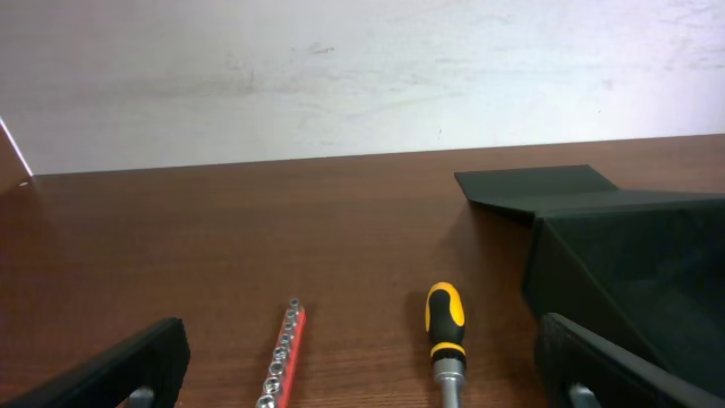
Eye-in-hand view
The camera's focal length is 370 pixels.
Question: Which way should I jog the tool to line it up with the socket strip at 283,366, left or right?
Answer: left

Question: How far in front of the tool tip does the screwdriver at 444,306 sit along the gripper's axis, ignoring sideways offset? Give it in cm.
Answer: 15.3 cm

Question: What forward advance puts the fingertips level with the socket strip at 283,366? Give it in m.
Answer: 0.111 m

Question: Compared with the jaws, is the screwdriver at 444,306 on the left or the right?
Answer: right

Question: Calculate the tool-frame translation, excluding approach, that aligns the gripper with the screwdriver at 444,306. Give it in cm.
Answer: right 6.4 cm / down 12.6 cm

